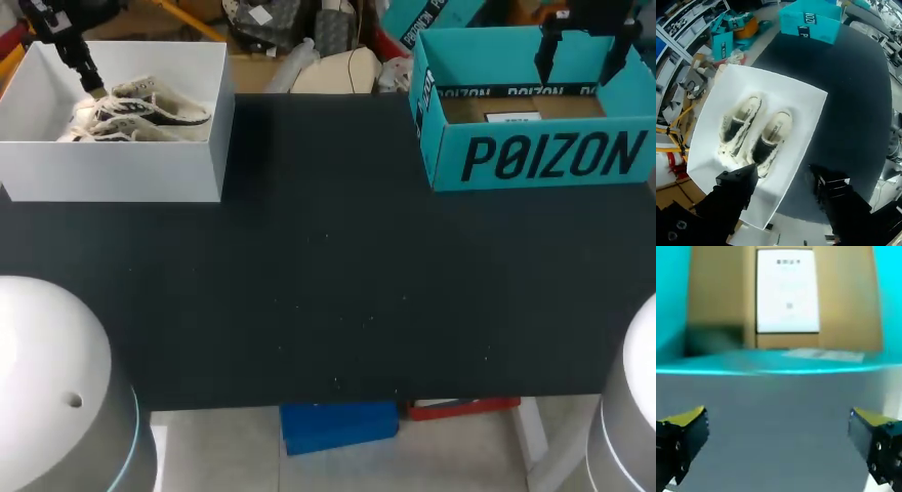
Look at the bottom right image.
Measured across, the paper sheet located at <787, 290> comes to 0.113 meters.
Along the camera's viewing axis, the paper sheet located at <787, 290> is 0.347 meters out.
